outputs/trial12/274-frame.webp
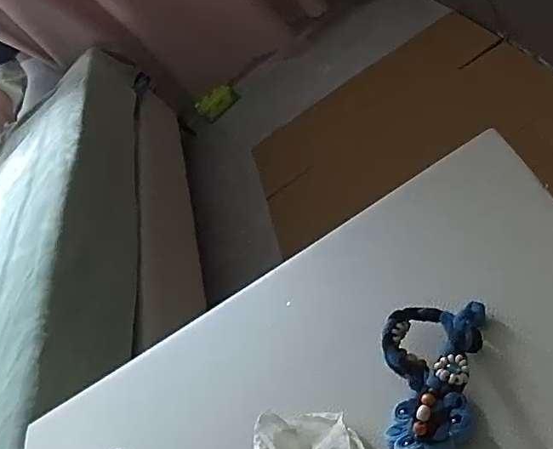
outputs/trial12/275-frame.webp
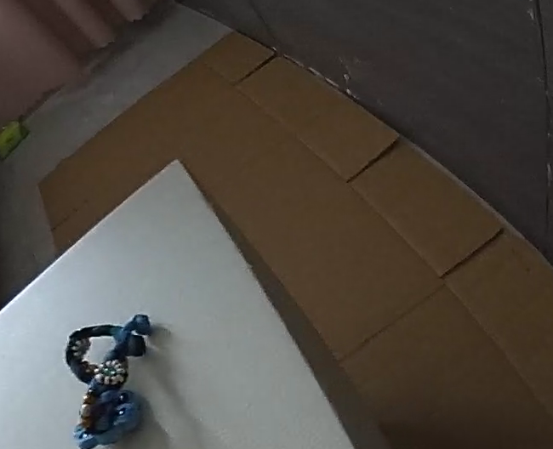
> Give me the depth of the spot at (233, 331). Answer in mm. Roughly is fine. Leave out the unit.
244
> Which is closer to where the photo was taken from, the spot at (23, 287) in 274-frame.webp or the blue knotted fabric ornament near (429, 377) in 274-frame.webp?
blue knotted fabric ornament near (429, 377) in 274-frame.webp
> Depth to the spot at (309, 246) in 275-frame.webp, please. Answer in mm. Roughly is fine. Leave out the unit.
834
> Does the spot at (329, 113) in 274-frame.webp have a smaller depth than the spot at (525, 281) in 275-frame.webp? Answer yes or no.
No.
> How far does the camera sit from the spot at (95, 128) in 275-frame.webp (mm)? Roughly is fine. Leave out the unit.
1361
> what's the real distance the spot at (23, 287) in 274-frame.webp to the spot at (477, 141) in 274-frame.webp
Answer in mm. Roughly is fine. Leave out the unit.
585
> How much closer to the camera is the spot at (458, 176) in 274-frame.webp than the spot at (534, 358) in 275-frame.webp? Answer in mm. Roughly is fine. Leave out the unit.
314
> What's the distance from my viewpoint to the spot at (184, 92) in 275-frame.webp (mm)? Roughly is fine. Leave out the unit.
1265
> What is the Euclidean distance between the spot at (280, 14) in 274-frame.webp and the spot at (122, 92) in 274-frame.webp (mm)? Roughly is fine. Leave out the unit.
549
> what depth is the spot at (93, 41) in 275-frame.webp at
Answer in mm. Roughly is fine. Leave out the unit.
1525
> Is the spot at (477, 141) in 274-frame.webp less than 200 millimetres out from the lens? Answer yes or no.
No.
